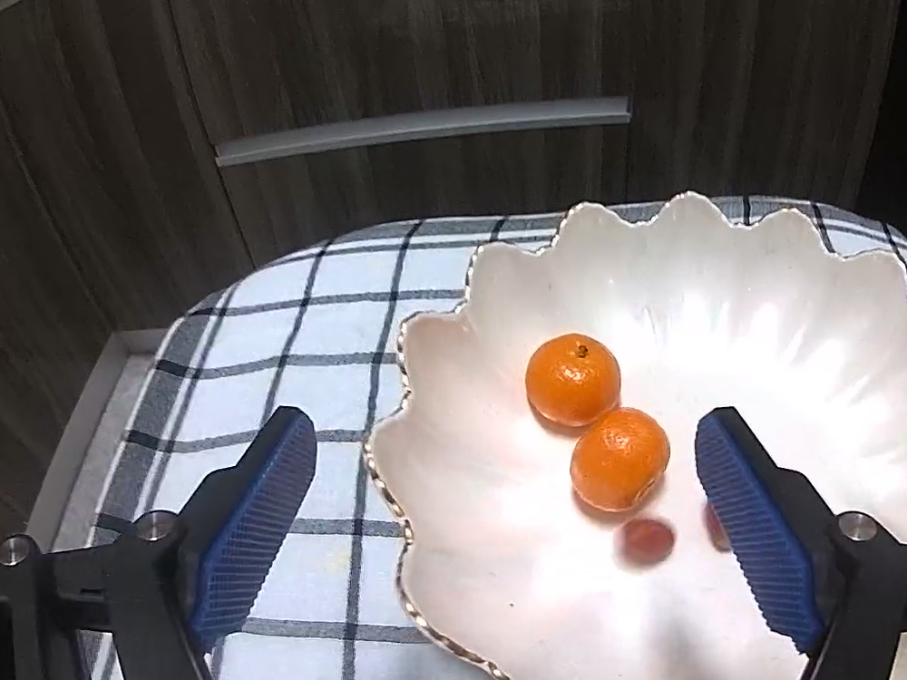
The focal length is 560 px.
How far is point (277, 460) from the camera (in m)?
0.09
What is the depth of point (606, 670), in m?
0.17
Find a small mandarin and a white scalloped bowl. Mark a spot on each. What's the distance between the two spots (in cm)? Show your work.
Small mandarin: pixel (574, 377), depth ≈ 24.8 cm
White scalloped bowl: pixel (619, 664), depth ≈ 16.9 cm
Difference across the image ≈ 10.1 cm
Depth difference = 24.8 − 16.9 = 7.9 cm
Distance = √(difference across the image² + depth difference²) = √(10.1² + 7.9²) = 12.8 cm
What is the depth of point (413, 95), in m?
0.69
